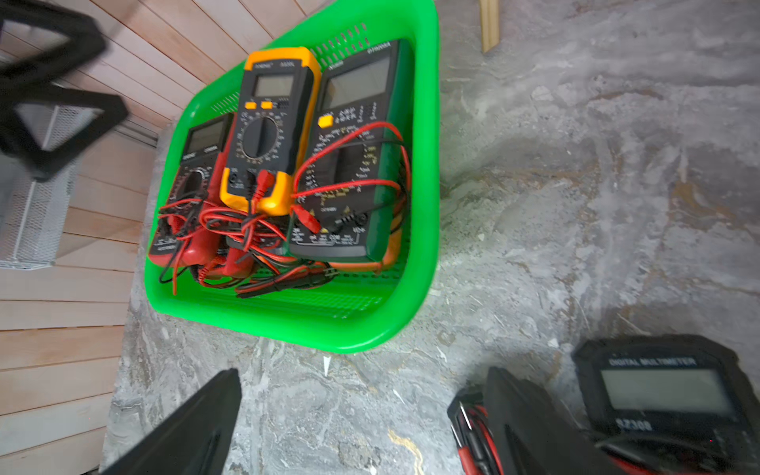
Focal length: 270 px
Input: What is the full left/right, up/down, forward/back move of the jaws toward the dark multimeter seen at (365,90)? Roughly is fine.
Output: 0 cm left; 9 cm up; 17 cm forward
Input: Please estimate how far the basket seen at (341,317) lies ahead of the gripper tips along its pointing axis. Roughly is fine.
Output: 8 cm
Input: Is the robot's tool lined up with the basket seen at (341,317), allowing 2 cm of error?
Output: no
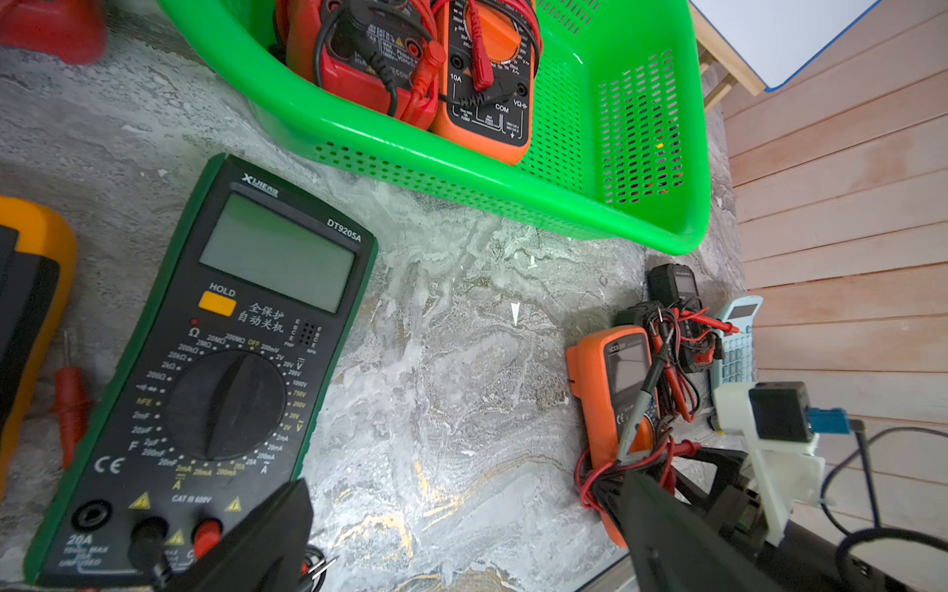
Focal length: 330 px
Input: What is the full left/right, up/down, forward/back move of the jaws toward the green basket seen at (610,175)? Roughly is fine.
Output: 15 cm right; 4 cm up; 30 cm forward
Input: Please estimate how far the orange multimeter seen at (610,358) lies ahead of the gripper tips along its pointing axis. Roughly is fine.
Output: 17 cm
